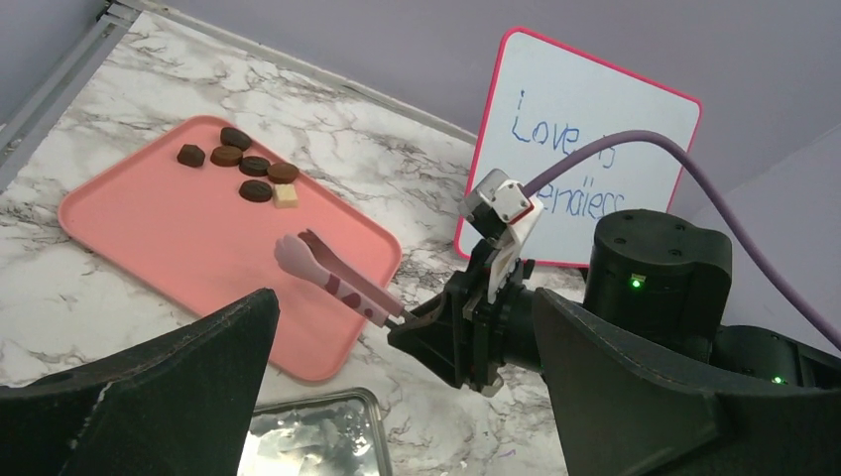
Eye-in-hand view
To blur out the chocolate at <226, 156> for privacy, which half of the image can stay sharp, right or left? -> right
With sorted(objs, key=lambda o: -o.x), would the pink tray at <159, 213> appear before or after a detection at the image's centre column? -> after
